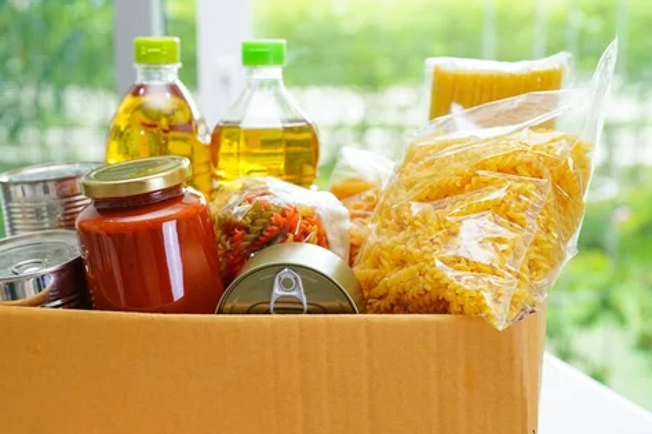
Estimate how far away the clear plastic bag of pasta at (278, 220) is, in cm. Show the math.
Opposite edges: (213, 228), (350, 228)
Actual span ≈ 11.0 cm
Apparent span = 350 - 213 = 137 px
Focal length ≈ 850 px
Distance = focal length × actual span / apparent span = 850 × 11.0 / 137 = 68.2 cm
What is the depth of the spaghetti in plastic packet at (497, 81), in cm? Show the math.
Opposite edges: (428, 82), (566, 76)
Actual span ≈ 13.0 cm
Apparent span = √((566 - 428)² + (82 - 76)²) = 138 px
Distance = focal length × actual span / apparent span = 850 × 13.0 / 138 = 80.1 cm
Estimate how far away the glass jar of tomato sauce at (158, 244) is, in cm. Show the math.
Opposite edges: (157, 156), (157, 313)
Actual span ≈ 11.0 cm
Apparent span = 313 - 156 = 157 px
Distance = focal length × actual span / apparent span = 850 × 11.0 / 157 = 59.6 cm
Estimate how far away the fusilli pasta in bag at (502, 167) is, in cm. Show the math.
Opposite edges: (615, 40), (366, 311)
Actual span ≈ 26.9 cm
Apparent span = √((615 - 366)² + (311 - 40)²) = 368 px
Distance = focal length × actual span / apparent span = 850 × 26.9 / 368 = 62.1 cm
